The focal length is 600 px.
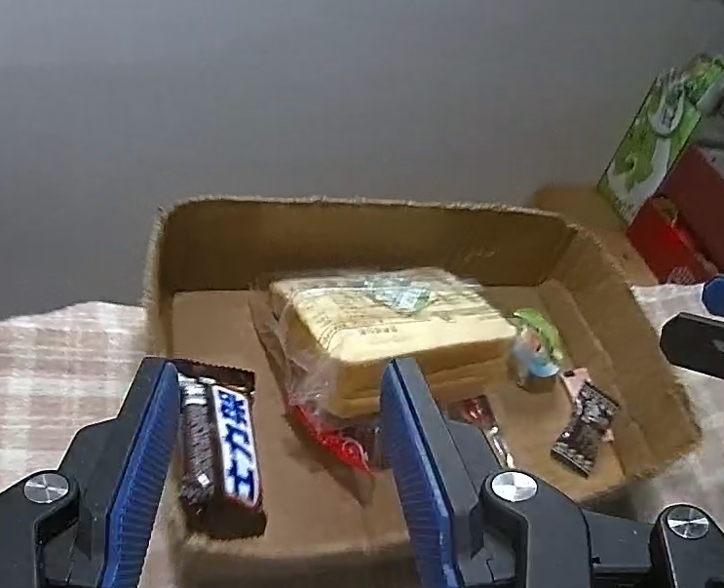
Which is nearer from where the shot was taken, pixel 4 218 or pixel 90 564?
pixel 90 564

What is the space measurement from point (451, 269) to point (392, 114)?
45.0 cm

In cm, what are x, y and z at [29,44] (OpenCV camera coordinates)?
(-34.8, -25.9, 52.3)

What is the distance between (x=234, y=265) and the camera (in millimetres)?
304

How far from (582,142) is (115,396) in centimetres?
86.0

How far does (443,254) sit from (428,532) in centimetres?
26.9

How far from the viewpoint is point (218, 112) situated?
2.189 ft

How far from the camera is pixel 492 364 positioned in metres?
0.28

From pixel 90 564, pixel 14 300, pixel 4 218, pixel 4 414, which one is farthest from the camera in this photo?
pixel 14 300

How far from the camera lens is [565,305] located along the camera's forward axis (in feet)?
1.21

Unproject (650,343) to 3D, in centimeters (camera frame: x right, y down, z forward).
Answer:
(16.1, 3.1, 30.6)

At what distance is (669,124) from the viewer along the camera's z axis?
848 mm

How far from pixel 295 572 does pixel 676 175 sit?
879 millimetres

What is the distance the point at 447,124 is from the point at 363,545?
2.259 feet

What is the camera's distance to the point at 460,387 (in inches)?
10.69

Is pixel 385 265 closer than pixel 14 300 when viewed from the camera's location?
Yes

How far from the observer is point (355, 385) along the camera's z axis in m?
0.24

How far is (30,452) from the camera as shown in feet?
0.75

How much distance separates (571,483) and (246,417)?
0.17m

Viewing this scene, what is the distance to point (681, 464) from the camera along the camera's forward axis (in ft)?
1.09

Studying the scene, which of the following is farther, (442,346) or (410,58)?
(410,58)

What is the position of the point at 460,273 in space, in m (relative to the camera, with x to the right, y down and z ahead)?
(0.060, -0.012, 0.361)

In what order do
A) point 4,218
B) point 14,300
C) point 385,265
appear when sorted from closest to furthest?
point 385,265 → point 4,218 → point 14,300
